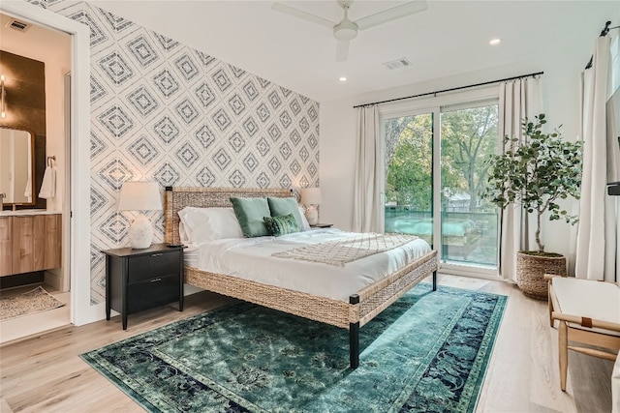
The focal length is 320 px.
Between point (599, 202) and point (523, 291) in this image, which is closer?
point (599, 202)

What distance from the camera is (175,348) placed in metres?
2.36

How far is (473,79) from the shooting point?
4.46 m

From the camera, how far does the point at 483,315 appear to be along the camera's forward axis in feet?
9.98

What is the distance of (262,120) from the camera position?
185 inches

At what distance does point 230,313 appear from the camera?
3084 millimetres

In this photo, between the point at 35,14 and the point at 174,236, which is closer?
the point at 35,14

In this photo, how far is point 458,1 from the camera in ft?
9.17

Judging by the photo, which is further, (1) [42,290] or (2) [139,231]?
(1) [42,290]

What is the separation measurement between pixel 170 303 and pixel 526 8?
4.34m

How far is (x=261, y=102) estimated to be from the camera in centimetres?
468

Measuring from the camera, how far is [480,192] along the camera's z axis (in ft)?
14.8

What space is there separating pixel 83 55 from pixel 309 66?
2494mm

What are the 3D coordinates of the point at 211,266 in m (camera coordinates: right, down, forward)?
(-0.95, 0.58, 3.07)

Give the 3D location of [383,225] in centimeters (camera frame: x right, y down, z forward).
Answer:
(122, 32, 534)

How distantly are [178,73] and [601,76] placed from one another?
4272 mm

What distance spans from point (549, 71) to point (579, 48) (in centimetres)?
33

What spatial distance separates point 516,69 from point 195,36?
13.1ft

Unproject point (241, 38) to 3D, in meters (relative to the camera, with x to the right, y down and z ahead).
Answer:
(-0.74, -1.83, 3.47)

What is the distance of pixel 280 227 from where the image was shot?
3748 millimetres

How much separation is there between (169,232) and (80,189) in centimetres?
96

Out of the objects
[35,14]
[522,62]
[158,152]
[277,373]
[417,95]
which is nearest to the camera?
[277,373]

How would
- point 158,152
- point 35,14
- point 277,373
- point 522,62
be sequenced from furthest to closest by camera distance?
point 522,62 > point 158,152 > point 35,14 > point 277,373
